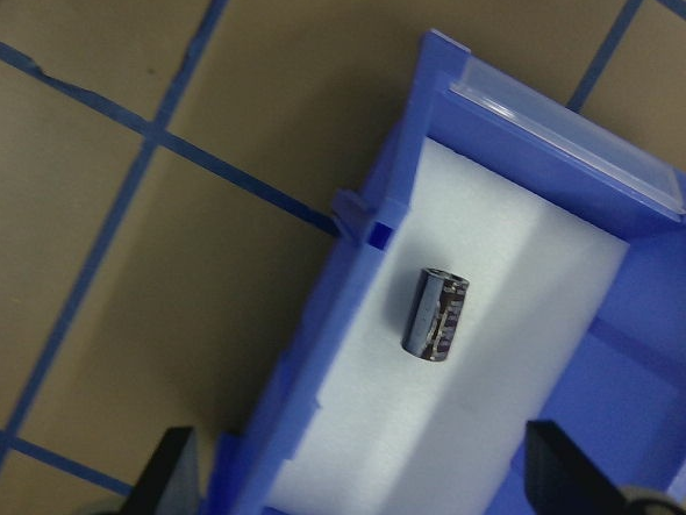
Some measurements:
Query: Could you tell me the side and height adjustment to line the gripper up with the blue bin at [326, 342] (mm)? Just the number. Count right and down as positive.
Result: [-8, -2]
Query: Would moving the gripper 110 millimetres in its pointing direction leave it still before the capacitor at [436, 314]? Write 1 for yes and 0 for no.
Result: 1
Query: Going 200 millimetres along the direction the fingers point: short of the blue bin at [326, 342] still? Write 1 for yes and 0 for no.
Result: 0
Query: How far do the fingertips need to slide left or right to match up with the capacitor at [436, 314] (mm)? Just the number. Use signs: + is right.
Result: +64
